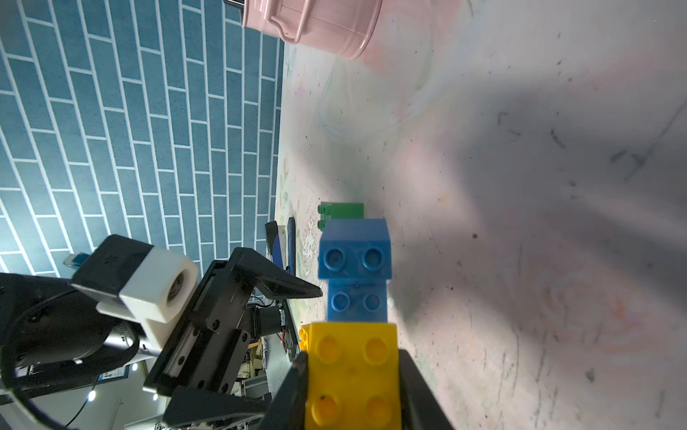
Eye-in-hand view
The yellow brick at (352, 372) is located 1.7 cm from the end effector's fingertips.
